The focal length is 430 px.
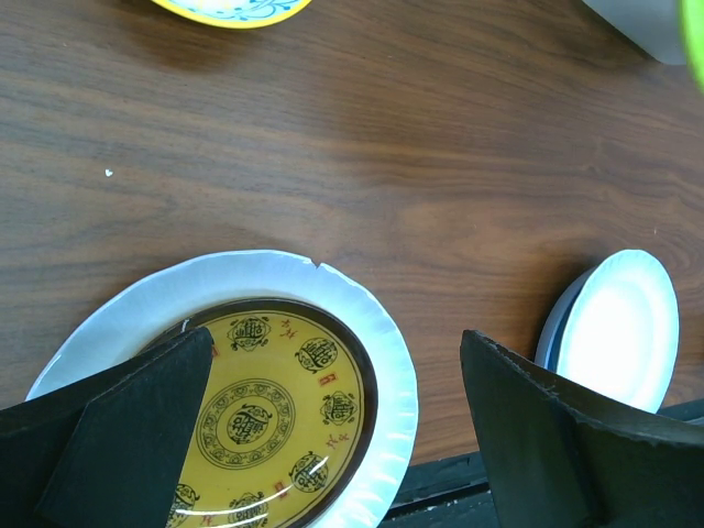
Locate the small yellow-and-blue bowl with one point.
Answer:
[231,8]

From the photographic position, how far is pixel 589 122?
0.388 m

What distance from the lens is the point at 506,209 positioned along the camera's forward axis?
348 millimetres

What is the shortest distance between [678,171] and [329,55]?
0.425 m

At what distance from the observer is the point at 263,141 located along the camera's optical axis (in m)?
0.249

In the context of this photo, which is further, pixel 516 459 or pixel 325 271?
pixel 325 271

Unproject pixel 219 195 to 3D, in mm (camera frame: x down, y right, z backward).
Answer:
(-41, -79, -241)

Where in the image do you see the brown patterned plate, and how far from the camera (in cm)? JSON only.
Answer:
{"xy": [276, 407], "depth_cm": 24.2}

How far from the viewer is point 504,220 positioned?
0.348 meters

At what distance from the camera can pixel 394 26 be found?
28.3 centimetres

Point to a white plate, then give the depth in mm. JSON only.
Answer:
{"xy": [622, 329], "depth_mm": 408}

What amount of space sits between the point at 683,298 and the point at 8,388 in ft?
2.057

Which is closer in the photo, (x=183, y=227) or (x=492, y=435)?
(x=492, y=435)

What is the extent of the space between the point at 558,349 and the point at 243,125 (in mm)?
282

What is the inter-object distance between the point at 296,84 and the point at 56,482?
0.772 feet

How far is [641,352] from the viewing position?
1.365 ft

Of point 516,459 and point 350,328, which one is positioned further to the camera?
point 350,328

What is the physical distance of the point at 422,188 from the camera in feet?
1.007

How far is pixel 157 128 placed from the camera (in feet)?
0.731

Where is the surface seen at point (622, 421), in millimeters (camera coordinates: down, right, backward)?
(26, 44, -71)
